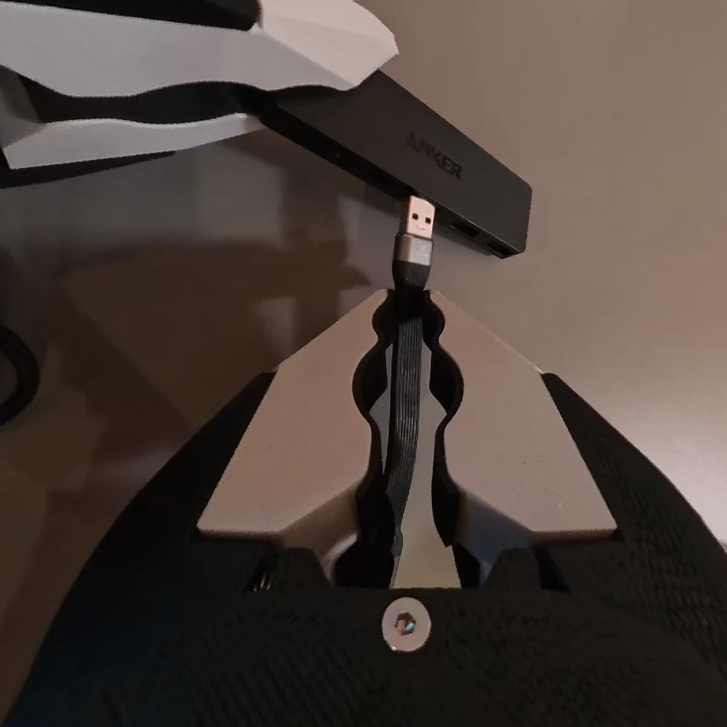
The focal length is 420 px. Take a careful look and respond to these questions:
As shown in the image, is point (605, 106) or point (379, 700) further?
point (605, 106)

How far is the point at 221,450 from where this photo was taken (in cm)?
8.3

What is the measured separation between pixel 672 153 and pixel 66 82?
0.243 m

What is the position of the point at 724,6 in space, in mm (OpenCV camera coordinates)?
(196, -193, 193)

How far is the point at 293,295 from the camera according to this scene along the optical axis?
158mm

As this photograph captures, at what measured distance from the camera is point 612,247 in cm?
18.5

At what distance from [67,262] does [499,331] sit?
0.155m

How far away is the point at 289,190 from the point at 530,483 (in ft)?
0.433

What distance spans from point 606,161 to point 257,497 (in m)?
0.208

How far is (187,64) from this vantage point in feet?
0.271

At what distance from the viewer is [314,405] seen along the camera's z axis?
3.55 inches

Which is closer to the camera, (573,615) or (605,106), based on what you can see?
(573,615)

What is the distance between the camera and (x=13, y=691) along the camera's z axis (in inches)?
5.77

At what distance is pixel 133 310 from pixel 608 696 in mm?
153

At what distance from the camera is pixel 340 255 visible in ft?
0.526

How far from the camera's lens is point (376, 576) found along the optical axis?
157 mm

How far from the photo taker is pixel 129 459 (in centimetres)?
15.0

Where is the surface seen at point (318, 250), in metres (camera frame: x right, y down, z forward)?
(-0.016, -0.043, 0.158)

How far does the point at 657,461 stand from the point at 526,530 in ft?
0.582

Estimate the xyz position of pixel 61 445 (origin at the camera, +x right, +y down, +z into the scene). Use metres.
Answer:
(-0.092, 0.024, 0.146)
